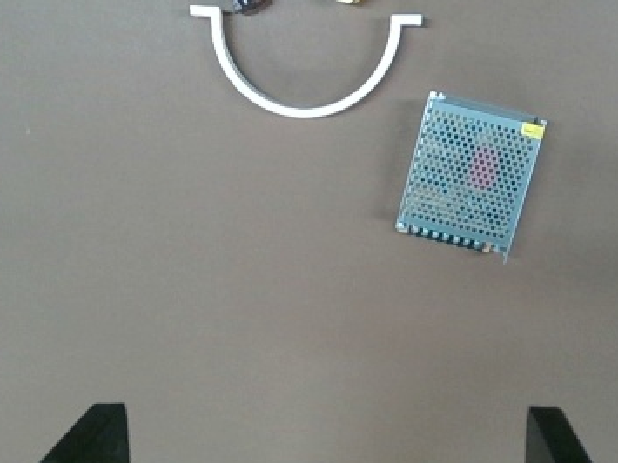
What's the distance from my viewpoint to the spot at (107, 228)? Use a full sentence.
From the viewpoint of this photo, the spot at (107, 228) is 66.1 cm away.

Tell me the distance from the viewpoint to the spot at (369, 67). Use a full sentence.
The image puts the spot at (369, 67) at a depth of 59.0 cm.

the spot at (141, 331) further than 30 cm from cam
yes

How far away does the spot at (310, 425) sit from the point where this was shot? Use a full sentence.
From the look of it, the spot at (310, 425) is 68.7 cm from the camera.

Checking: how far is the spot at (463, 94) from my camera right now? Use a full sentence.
The range from the camera to the spot at (463, 94) is 58.5 cm.

